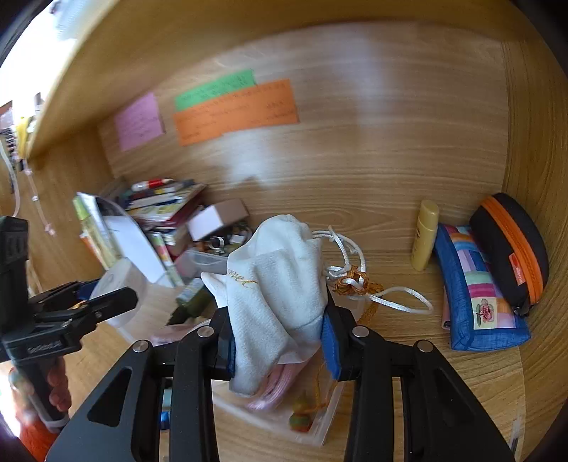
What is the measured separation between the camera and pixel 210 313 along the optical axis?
0.939 feet

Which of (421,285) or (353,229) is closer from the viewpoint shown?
(421,285)

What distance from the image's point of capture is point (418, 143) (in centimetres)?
22.7

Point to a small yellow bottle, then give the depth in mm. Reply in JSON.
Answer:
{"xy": [424, 235], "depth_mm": 245}

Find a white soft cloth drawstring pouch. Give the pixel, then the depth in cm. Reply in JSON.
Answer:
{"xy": [280, 281], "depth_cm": 10.1}

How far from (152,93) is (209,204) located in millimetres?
244

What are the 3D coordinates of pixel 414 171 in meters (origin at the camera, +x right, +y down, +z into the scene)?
(0.183, -0.088, 0.250)

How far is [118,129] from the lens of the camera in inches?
13.34

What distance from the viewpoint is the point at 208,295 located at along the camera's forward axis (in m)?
0.288

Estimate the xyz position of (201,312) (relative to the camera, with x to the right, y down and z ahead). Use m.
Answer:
(-0.110, 0.107, 0.279)

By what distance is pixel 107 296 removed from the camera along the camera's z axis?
12.4 cm

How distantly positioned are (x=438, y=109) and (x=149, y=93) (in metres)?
0.455

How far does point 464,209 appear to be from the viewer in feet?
0.802

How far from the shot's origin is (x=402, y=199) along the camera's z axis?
278 mm

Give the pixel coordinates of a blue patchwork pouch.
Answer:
(476, 288)

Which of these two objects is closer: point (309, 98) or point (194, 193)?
point (309, 98)

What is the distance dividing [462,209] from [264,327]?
1.102 feet

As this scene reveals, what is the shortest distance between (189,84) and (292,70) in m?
0.163

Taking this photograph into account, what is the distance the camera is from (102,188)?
0.392 meters
